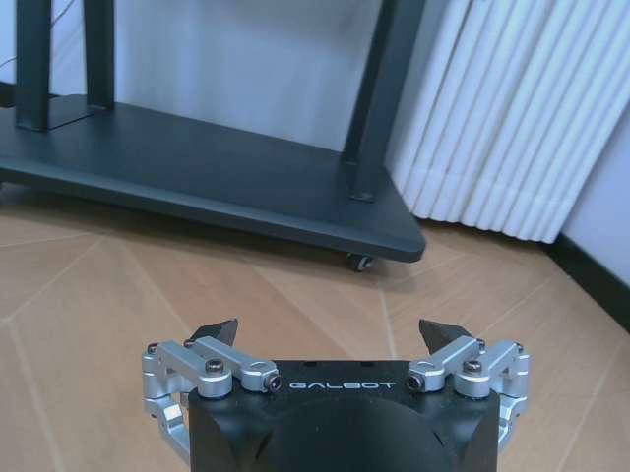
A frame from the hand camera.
> Give me the depth of the surface at x=360, y=172. (in mm) Just the number.
646
> From the camera's point of view, which is nearer: the surface at x=64, y=392 or the surface at x=235, y=19?
surface at x=64, y=392
> How far is the surface at x=235, y=19 located from the surface at x=537, y=231 (mm)? Just the number.
822
> From where this photo was taken, how far away is the surface at x=552, y=273 (mm)? Just the number.
851
